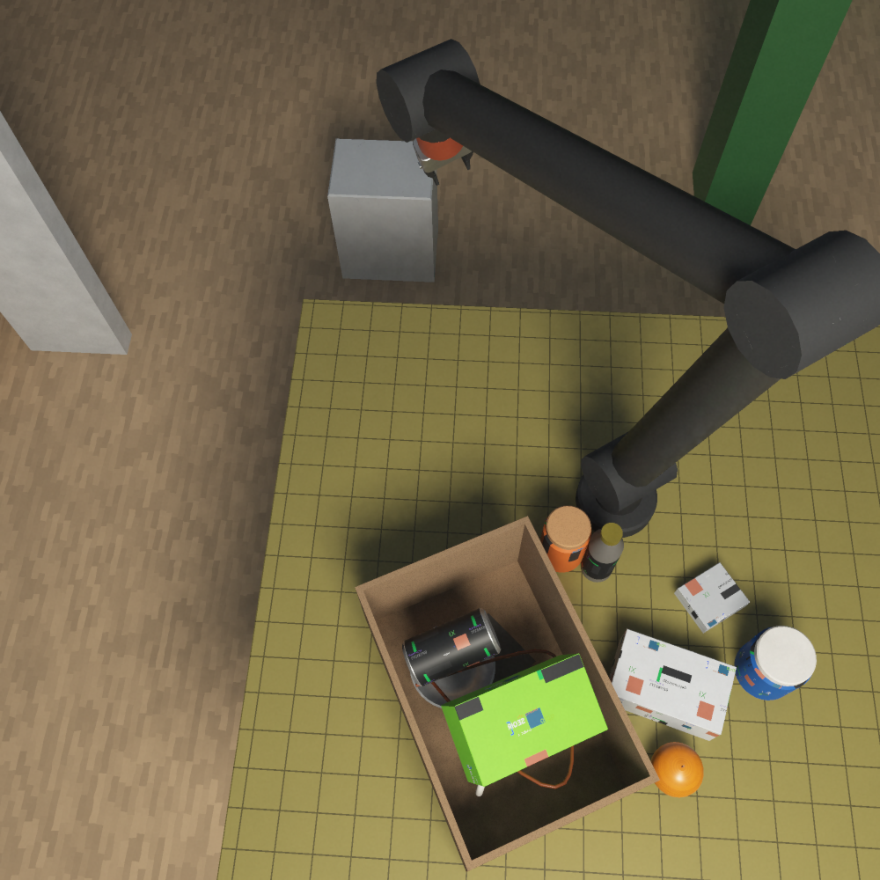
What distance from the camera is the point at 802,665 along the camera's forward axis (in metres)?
1.257

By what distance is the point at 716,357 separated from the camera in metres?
0.926

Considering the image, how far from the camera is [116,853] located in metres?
1.962

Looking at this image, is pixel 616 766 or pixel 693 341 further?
pixel 693 341

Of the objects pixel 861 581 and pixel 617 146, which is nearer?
pixel 861 581

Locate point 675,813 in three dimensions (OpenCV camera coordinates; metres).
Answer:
(0.327, 0.520, 1.278)

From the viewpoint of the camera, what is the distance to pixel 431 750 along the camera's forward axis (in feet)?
4.317

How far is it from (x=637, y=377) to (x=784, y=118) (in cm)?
110.9

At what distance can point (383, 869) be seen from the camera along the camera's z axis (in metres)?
1.252

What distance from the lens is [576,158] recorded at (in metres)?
0.970

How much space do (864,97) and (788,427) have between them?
6.079ft

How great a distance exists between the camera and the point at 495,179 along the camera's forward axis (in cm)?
274.5

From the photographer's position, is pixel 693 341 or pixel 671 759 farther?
pixel 693 341

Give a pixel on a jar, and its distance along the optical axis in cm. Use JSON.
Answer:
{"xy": [566, 537], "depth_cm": 133.0}

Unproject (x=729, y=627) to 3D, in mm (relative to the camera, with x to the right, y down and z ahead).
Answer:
(437, 284, 1389)

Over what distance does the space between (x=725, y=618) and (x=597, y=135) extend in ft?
6.139

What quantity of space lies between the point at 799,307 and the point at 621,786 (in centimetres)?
80.1

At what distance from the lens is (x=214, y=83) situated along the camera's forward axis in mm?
2932
